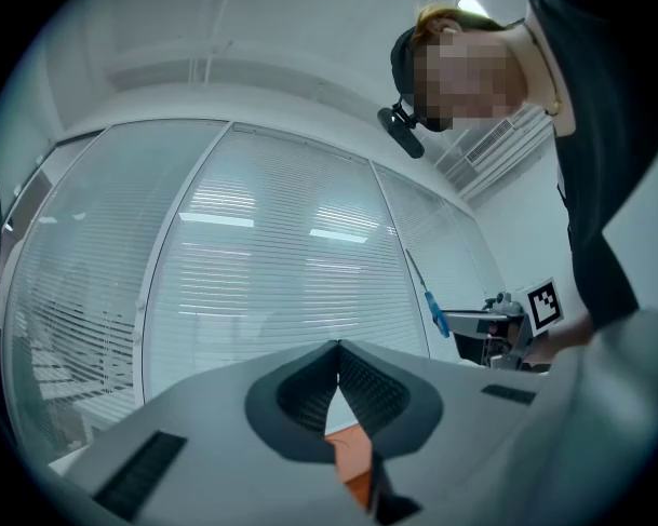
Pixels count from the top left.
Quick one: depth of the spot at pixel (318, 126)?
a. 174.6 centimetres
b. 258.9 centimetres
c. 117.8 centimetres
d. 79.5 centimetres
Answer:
c
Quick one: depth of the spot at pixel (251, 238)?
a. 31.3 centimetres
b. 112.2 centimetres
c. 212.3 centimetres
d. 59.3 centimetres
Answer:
d
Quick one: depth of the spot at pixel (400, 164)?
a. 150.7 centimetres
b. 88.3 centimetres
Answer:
a
